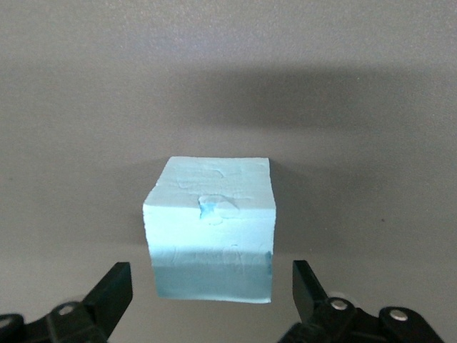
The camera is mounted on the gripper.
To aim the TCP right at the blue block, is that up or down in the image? up
